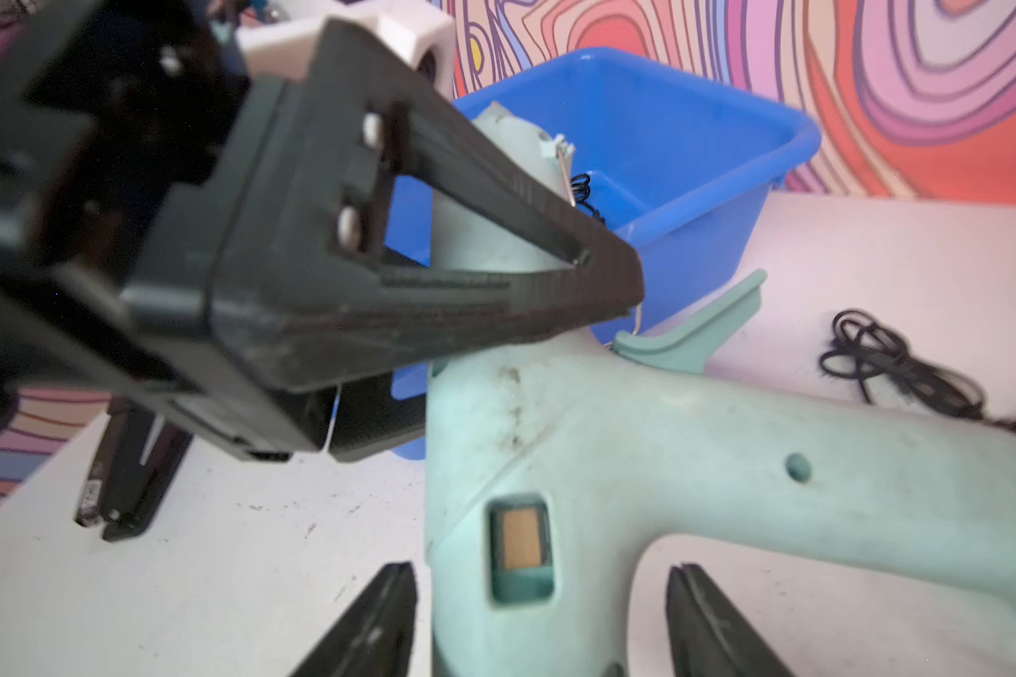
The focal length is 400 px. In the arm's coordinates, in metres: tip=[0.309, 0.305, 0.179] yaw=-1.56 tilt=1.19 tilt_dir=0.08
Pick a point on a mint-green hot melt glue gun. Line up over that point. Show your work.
Mint-green hot melt glue gun: at (615, 436)
Where the gripper would land: (551, 588)
Gap right in the image ≈ 0.018 m
Gap up in the image ≈ 0.019 m
Image right, in the arm's axes = (cos(yaw), sin(yaw)) = (cos(-1.56), sin(-1.56)) = (0.011, -1.000)
Image up, in the arm's axes = (-sin(yaw), cos(yaw)) = (1.000, 0.011)
Move = gap right × image right + gap up × image up = 0.018 × (0.011, -1.000) + 0.019 × (1.000, 0.011) = (0.019, -0.018) m
Goal = tip + move = (0.309, 0.305) + (0.019, -0.018) = (0.328, 0.287) m
Distance to move = √(0.019² + (-0.018)²) = 0.026 m
Lined up before the move (within 0.02 m)? 0.026 ≥ 0.02, so no
